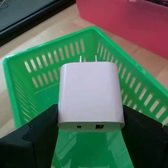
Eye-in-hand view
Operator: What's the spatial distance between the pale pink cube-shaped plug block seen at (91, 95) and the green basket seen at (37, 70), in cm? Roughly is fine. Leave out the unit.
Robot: 10
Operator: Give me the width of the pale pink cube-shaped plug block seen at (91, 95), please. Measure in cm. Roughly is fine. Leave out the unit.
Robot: 4
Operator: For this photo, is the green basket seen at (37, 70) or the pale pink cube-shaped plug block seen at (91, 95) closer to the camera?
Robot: pale pink cube-shaped plug block
